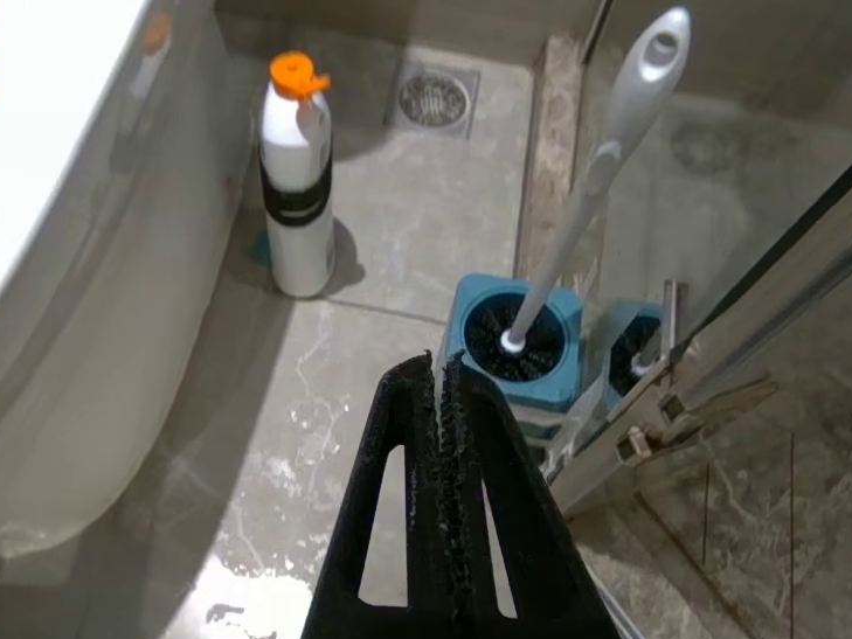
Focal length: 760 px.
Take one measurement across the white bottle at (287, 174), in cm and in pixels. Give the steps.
Real size ≈ 5.6 cm
Edges: (262, 175), (331, 173)
Apparent size = √((331 − 262)² + (175 − 173)²) = 69 px
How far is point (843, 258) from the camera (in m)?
0.263
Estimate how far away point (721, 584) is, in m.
0.666
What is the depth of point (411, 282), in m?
0.792
